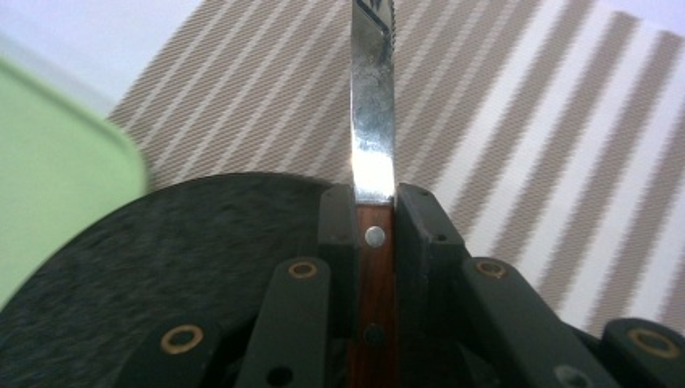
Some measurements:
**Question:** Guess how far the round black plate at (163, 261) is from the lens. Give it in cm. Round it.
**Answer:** 13 centimetres

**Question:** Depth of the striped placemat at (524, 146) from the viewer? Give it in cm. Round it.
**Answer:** 16 centimetres

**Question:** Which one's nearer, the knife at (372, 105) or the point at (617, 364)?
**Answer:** the point at (617, 364)

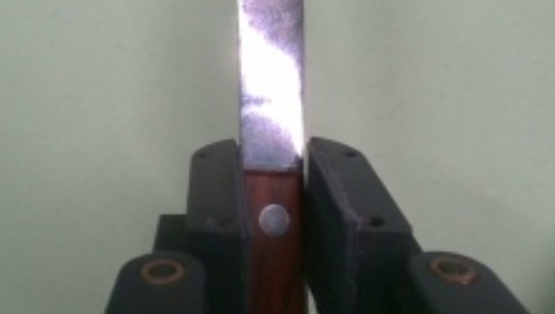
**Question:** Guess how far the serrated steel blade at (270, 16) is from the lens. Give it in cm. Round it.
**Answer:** 9 centimetres

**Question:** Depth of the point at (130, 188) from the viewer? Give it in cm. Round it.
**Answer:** 16 centimetres

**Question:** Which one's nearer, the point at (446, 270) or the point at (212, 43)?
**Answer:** the point at (446, 270)

